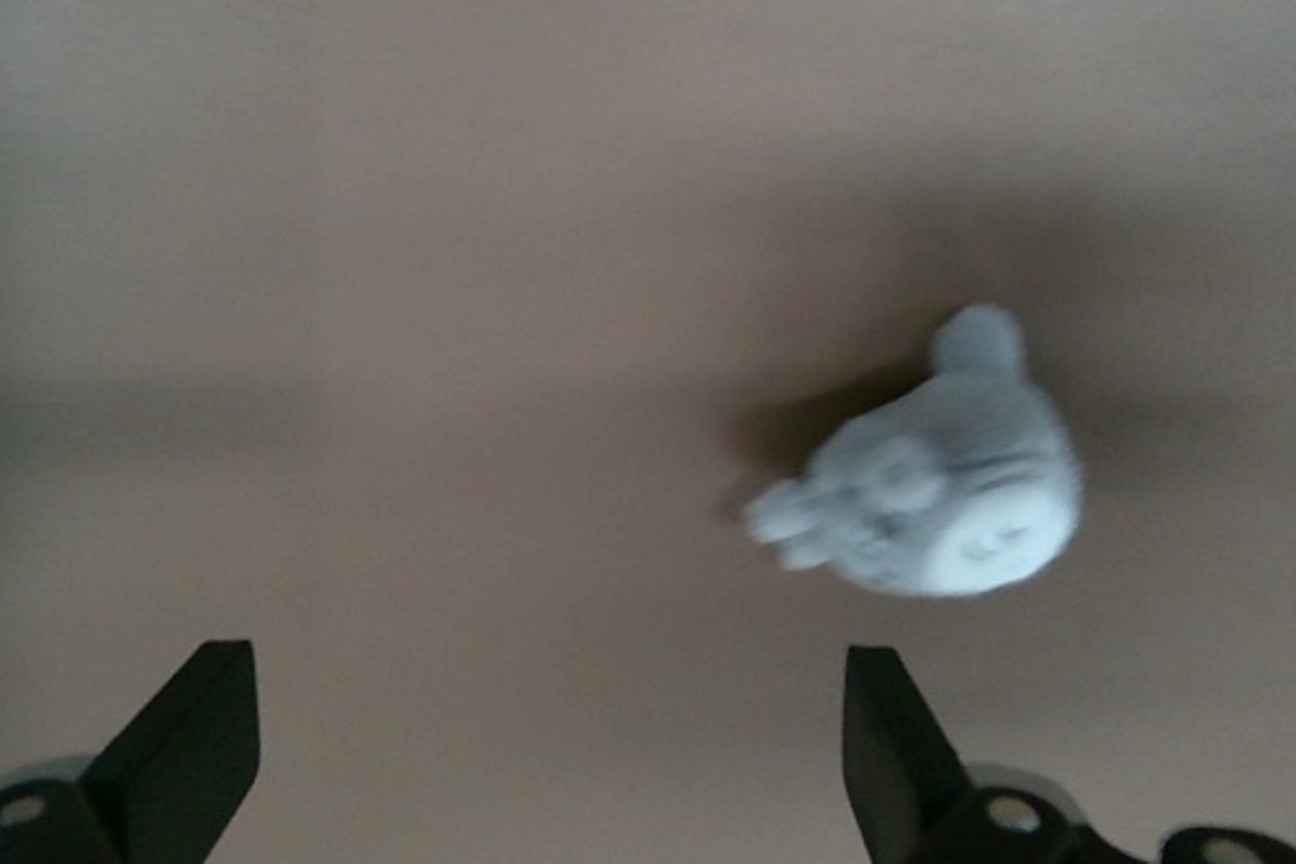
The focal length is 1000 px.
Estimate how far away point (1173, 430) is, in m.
0.411
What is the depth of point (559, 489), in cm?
38.1
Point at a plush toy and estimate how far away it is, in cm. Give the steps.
Pixel: (945, 495)
Endpoints: (870, 414), (1022, 579)
Apparent size = sqrt((1022 - 870)**2 + (579 - 414)**2) = 224 px
Physical size ~ 7.6 cm
Depth = focal length * physical size / apparent size = 1000 * 7.6 / 224 = 33.9 cm
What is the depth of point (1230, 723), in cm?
45.2
